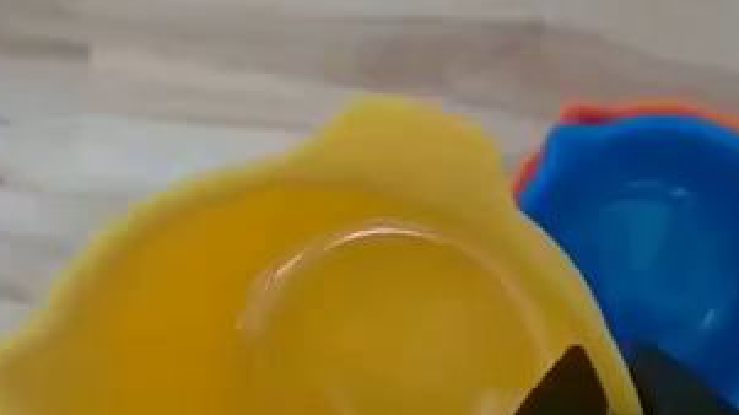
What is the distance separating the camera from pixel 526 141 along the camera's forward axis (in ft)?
0.851

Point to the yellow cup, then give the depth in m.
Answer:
(300, 352), 0.140 m

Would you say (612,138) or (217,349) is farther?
(612,138)

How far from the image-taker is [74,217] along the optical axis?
29.1 centimetres

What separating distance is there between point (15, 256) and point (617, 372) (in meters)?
0.249

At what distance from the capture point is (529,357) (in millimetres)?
129

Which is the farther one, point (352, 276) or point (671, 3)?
point (671, 3)

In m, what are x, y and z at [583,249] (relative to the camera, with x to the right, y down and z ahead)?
(0.057, 0.011, 0.206)

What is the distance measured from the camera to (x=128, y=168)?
28.9cm

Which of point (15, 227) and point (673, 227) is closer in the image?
point (673, 227)

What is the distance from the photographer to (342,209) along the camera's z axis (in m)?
0.136

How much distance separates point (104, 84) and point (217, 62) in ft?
0.129

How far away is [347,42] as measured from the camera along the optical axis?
27.9 cm

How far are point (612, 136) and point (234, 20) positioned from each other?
14.7 cm

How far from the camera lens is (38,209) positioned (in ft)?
0.965

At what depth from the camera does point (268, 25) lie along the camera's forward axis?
0.286m

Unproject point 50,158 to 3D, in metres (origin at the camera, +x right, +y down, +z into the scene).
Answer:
(-0.104, -0.016, 0.296)

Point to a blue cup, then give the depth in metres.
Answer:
(681, 278), 0.200 metres

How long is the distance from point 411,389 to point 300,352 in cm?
2.0
